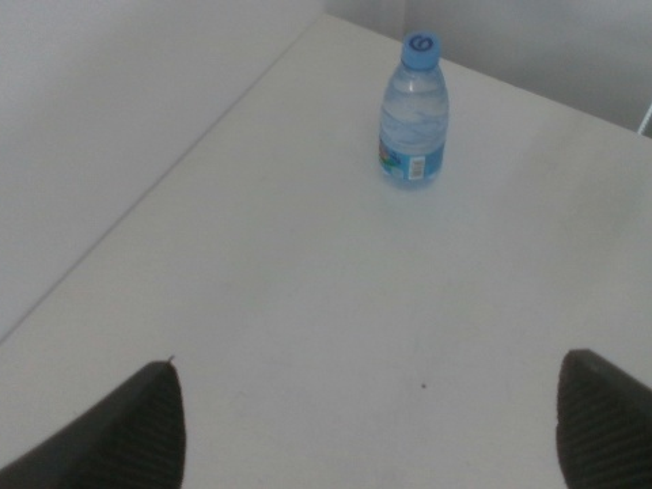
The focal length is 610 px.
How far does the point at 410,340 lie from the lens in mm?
541

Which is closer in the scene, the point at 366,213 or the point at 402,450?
the point at 402,450

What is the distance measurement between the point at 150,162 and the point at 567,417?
0.583 metres

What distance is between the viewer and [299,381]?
53.4cm

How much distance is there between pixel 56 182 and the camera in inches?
21.49

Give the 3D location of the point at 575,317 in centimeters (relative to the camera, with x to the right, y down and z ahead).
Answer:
(21.9, 6.4, 53.6)

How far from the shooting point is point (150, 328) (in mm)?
581

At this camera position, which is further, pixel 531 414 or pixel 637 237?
pixel 637 237

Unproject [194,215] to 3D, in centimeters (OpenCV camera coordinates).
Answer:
(-13.5, -3.0, 64.3)

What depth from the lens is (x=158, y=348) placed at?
1.869ft

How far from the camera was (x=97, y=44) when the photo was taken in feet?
1.691

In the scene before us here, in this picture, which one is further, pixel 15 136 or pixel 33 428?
pixel 33 428

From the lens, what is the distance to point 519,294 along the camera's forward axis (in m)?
0.552

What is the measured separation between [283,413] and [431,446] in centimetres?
12.5

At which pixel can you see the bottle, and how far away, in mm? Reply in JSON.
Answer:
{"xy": [413, 114], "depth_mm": 532}

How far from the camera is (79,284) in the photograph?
2.010 feet

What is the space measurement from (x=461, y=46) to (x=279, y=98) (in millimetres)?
335

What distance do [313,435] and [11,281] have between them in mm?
297
